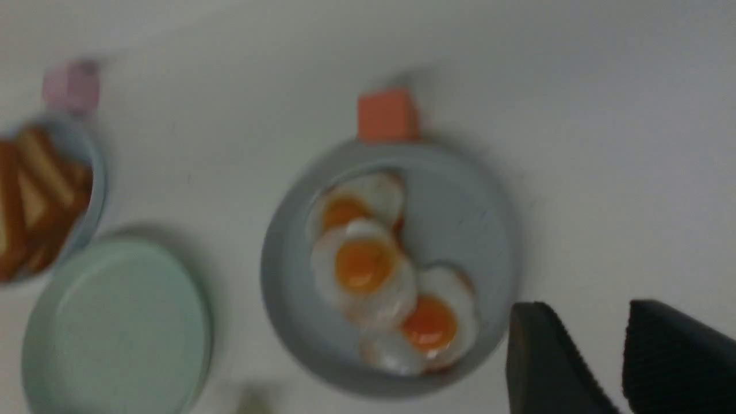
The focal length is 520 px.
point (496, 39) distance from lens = 40 centimetres
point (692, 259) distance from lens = 31 centimetres
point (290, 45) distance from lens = 48 centimetres
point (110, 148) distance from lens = 52 centimetres
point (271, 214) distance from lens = 43 centimetres
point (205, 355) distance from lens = 40 centimetres
